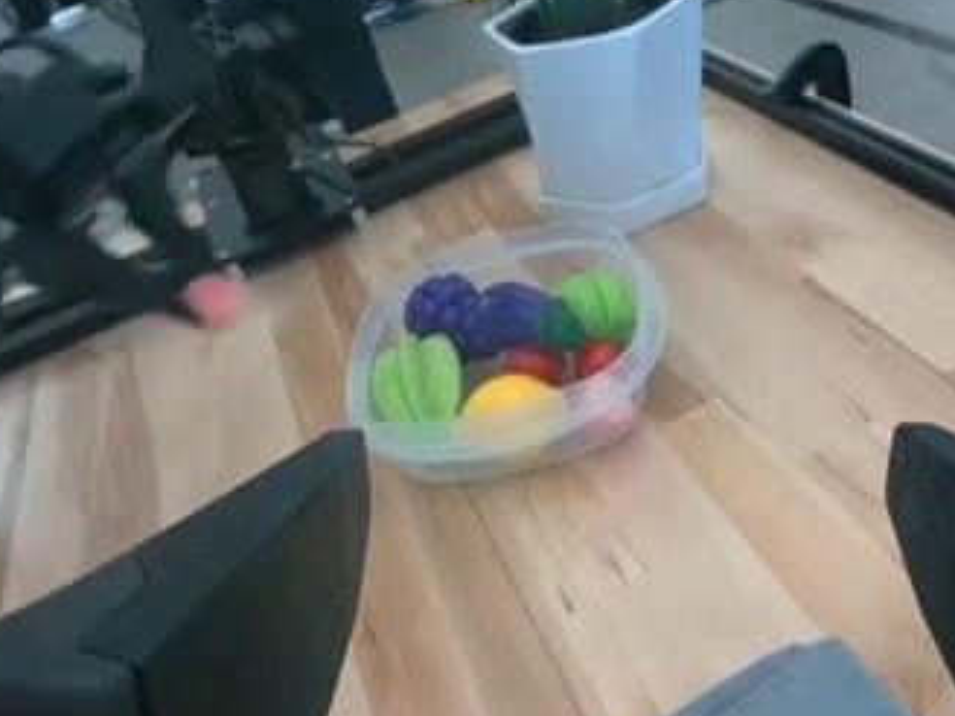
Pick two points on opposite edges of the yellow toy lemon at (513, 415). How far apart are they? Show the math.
True span ≈ 4.0 cm
Edges: (498, 451), (529, 379)
Span in the image = √((529 − 498)² + (451 − 379)²) = 78 px
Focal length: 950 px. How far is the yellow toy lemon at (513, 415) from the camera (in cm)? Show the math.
Distance from the camera = focal length × true span / span in the image = 950 × 4.0 / 78 = 48.7 cm
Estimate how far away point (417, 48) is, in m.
3.605
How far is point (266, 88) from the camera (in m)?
0.702
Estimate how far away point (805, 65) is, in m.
0.701
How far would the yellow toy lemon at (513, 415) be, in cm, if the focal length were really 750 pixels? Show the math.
Distance from the camera = focal length × true span / span in the image = 750 × 4.0 / 78 = 38.5 cm
